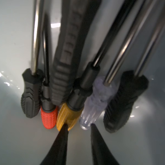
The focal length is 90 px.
### As seen by the hand camera, should the hand move up or down to line up on the black screwdriver at (30, 98)?
up

### As seen by the hand camera, should the hand move up or down to line up on the yellow screwdriver at (68, 118)?
up

### How far do I shift left or right to line up with the black screwdriver at (30, 98)? Give it in inches. Roughly is fine. Positive means left.
2

### For the next grasp on the red screwdriver at (48, 118), shift left or shift right?
left

### Say whether the arm needs to shift left or right to align with the yellow screwdriver at (68, 118).
left

### Tell me whether the jaws would still fall short of the black screwdriver at (30, 98) once pushed 0.98 inches along their axis.
no

